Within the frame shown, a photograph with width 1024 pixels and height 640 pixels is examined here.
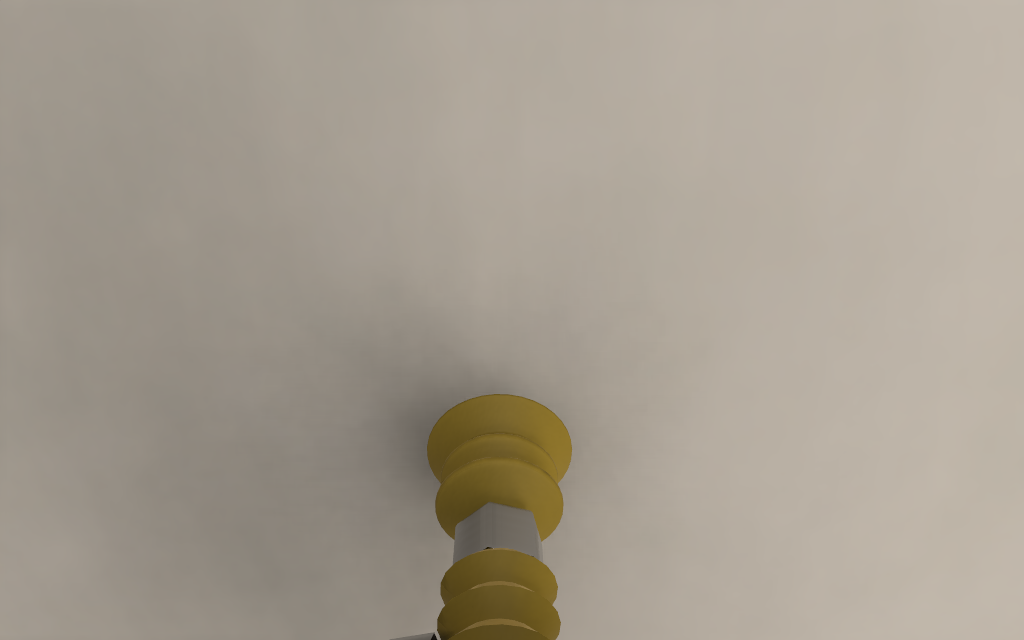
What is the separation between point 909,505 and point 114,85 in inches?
5.68

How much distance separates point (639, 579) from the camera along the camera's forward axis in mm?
138

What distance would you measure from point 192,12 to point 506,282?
0.174ft

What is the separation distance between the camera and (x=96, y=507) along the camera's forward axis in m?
0.13

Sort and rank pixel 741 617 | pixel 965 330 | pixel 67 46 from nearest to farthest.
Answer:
pixel 67 46 < pixel 965 330 < pixel 741 617

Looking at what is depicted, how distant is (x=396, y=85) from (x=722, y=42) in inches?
1.63

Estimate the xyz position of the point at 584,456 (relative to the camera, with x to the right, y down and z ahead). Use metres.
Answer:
(0.013, 0.024, 0.122)

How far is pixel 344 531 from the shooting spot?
0.13 metres

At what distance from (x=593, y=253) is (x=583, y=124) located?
0.02 metres

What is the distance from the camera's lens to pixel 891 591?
0.461ft

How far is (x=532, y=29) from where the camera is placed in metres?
0.09

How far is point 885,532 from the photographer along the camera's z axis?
0.433 ft

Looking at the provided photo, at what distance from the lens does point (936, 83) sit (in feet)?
0.30

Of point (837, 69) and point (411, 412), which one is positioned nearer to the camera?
point (837, 69)

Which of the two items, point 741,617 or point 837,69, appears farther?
point 741,617

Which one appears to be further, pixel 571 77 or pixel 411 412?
pixel 411 412

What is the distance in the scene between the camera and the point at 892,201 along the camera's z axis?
0.323 feet

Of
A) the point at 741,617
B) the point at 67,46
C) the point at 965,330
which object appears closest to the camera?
the point at 67,46

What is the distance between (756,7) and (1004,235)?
5.1cm

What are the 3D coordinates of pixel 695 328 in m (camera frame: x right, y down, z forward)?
(0.028, 0.001, 0.109)

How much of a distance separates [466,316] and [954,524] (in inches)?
3.96

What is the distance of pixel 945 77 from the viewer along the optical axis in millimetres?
90

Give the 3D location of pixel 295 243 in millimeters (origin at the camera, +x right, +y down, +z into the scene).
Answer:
(-31, -11, 101)
